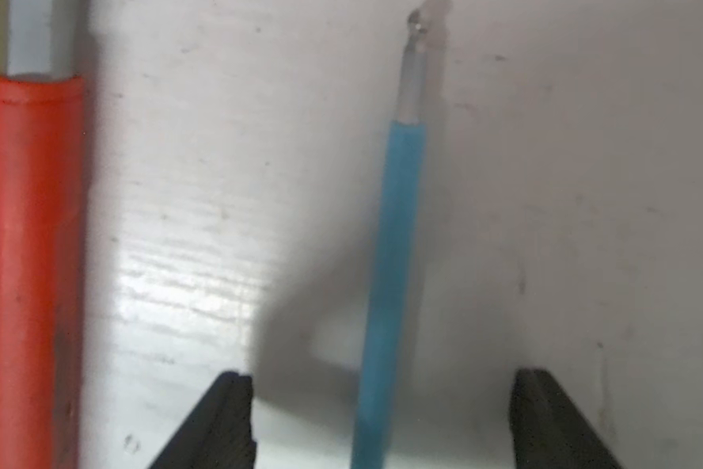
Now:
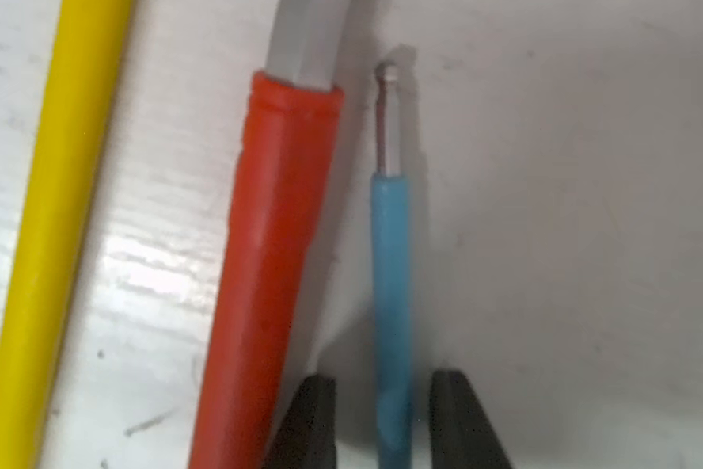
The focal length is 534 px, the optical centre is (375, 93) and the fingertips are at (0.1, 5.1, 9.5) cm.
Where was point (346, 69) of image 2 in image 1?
[88, 59]
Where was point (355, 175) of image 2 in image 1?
[119, 159]
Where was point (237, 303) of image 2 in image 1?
out of view
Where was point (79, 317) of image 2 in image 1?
out of view
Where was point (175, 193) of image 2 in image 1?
out of view
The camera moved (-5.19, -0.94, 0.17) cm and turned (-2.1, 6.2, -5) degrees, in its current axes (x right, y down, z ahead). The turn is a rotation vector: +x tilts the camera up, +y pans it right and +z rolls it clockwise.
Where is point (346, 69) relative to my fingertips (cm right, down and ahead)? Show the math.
Match in image 1: (88, 59)
Lens distortion: small
Without the rotation = (88, 59) rotated by (2.1, -6.2, 5) degrees = (13, 7)
Disparity in x = 13 - 346 = -333 px
Pixels from centre = 13 - 375 = -362 px
Depth = (focal length × move right - pixels from centre × move ahead) / disparity = (534 × (-5.19) - (-362) × 0.17) / (-333) = (-2771.46 - (-61.54)) / (-333) = -2709.92 / (-333) = 8.1 cm
Right of the camera = (x - centre x) × depth / focal length = (346 - 375) × 8.1 / 534 = -0.4 cm
Down from the camera = (y - centre y) × depth / focal length = (69 - 93) × 8.1 / 534 = -0.4 cm
From the fingertips = (right, down, depth) - fingertips = (-0.4, -0.4, 8.1) - (0.1, 5.1, 9.5) = (-0.5, -5.5, -1.4) cm
Between the fingers? no
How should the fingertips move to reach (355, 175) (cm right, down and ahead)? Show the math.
Match in image 1: (119, 159)
Lens distortion: small
Without the rotation = (119, 159) rotated by (2.1, -6.2, 5) degrees = (40, 116)
Disparity in x = 40 - 355 = -315 px
Pixels from centre = 40 - 375 = -335 px
Depth = (focal length × move right - pixels from centre × move ahead) / disparity = (534 × (-5.19) - (-335) × 0.17) / (-315) = (-2771.46 - (-56.95)) / (-315) = -2714.51 / (-315) = 8.6 cm
Right of the camera = (x - centre x) × depth / focal length = (355 - 375) × 8.6 / 534 = -0.3 cm
Down from the camera = (y - centre y) × depth / focal length = (175 - 93) × 8.6 / 534 = 1.3 cm
From the fingertips = (right, down, depth) - fingertips = (-0.3, 1.3, 8.6) - (0.1, 5.1, 9.5) = (-0.4, -3.8, -0.9) cm
Between the fingers? no
